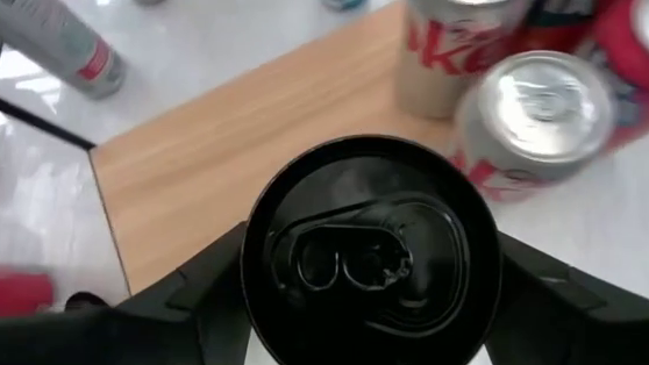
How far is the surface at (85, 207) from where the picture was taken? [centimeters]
35.6
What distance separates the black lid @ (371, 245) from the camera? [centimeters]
8.1
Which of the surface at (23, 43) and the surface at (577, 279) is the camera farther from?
surface at (23, 43)
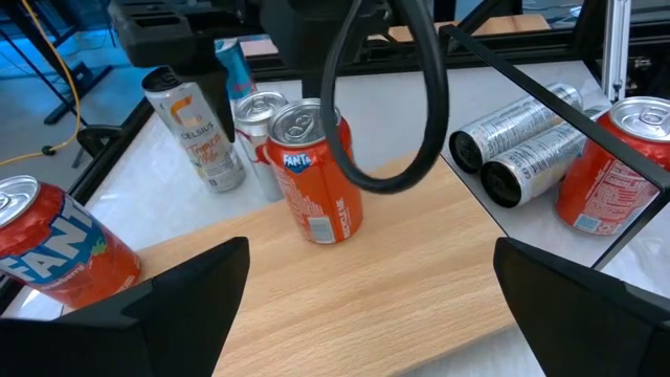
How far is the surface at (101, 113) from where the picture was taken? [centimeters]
247.2
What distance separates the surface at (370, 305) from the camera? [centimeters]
27.3
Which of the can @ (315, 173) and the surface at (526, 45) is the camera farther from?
surface at (526, 45)
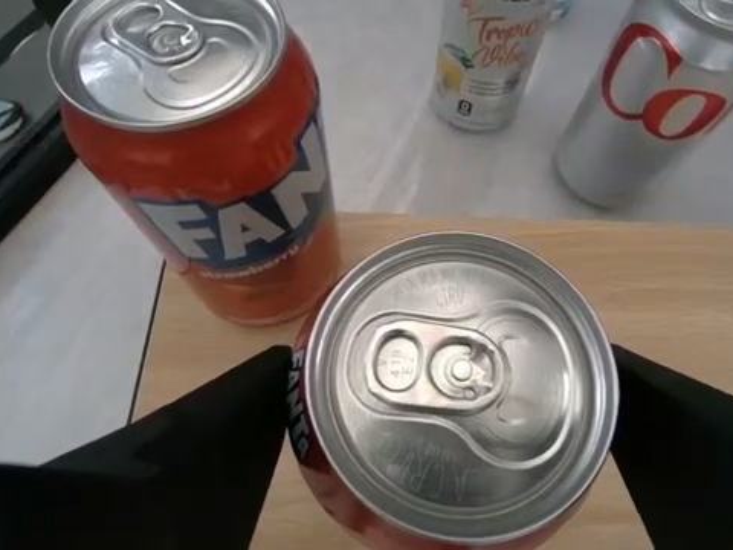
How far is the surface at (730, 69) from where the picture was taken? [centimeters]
19.0
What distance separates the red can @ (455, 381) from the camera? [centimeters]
8.4
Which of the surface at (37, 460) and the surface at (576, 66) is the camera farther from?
surface at (576, 66)
